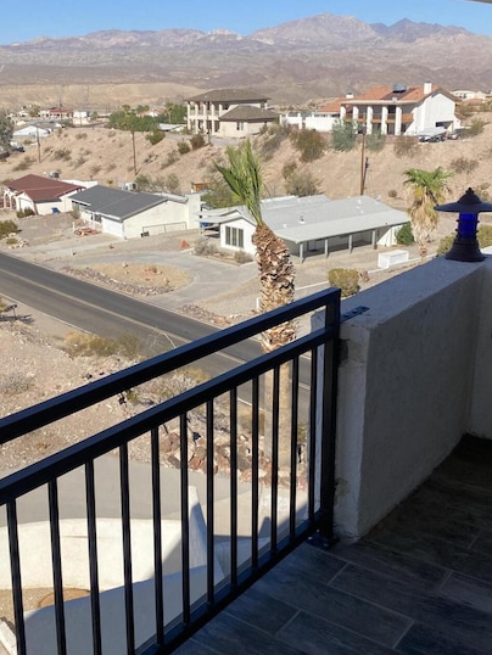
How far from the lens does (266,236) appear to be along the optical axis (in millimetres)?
14105

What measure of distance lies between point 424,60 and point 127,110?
27.7 m

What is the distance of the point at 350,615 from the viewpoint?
7.73 ft

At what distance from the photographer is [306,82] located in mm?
61642

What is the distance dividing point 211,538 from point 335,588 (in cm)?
59

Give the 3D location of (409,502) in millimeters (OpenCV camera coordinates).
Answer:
(666, 712, 3059)

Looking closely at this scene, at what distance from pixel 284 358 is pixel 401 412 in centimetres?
89

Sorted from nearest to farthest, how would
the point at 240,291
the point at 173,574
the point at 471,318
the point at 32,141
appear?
the point at 471,318, the point at 173,574, the point at 240,291, the point at 32,141

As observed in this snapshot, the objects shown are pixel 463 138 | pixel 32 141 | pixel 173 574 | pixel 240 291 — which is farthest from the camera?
pixel 32 141

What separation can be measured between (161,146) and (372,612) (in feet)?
159

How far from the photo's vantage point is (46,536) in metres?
8.39

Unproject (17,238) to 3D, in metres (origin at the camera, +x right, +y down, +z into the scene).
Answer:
(-12.60, -4.93, 38.55)

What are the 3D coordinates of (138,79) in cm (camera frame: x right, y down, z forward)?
(-934, -2154, 6064)

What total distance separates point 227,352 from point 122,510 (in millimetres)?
21494

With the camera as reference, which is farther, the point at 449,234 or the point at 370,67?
the point at 370,67

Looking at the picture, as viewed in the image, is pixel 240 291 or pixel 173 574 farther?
pixel 240 291

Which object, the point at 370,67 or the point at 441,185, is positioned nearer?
the point at 441,185

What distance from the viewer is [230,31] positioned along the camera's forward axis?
3019 inches

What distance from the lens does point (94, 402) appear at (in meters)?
1.48

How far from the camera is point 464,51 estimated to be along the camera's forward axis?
217 ft

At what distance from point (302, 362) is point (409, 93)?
1232 inches

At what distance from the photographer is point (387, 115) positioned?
1717 inches

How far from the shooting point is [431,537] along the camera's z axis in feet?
9.26
